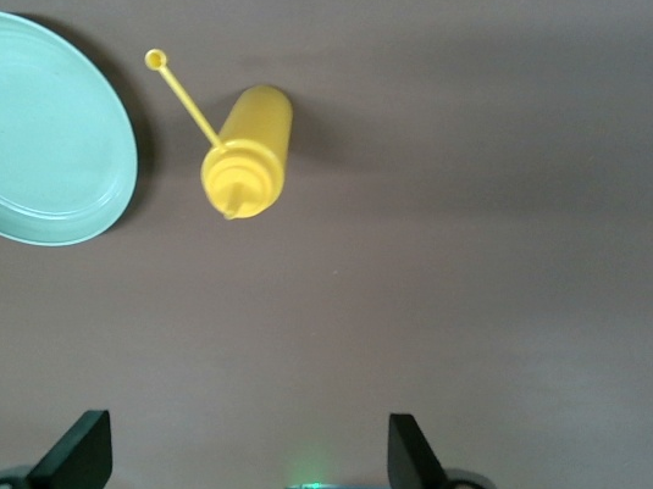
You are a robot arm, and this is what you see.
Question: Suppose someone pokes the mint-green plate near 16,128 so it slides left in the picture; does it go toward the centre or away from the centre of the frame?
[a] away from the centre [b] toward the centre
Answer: a

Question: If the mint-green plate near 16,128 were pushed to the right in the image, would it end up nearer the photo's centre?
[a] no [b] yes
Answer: b

